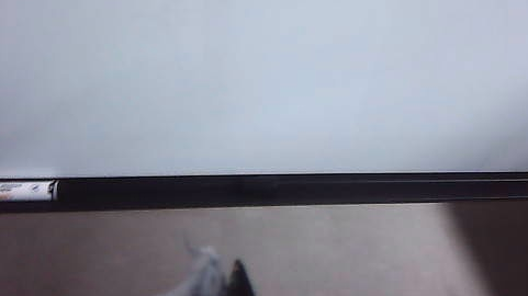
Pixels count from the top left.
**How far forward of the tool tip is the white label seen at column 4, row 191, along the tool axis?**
24.5cm.

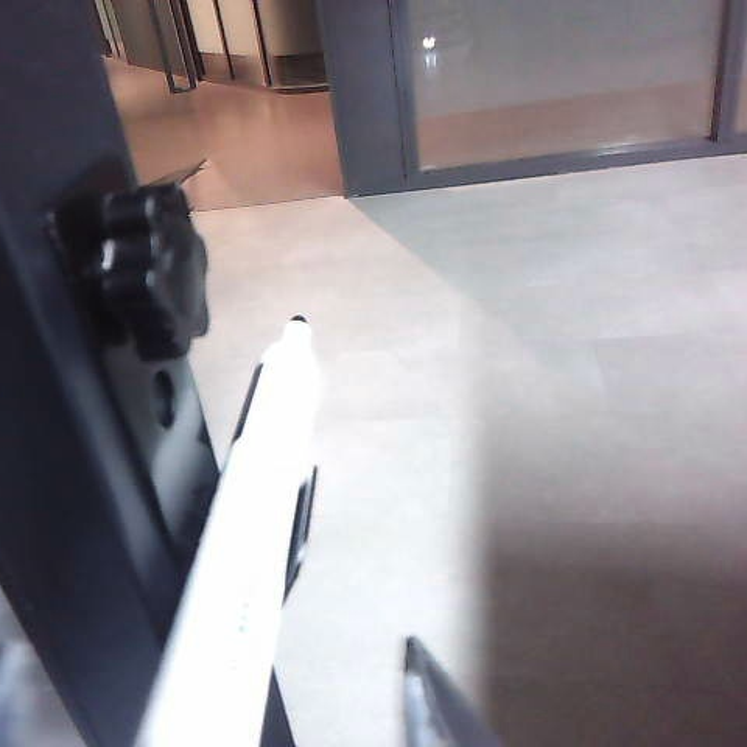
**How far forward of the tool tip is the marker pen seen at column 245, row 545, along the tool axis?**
1.3cm.

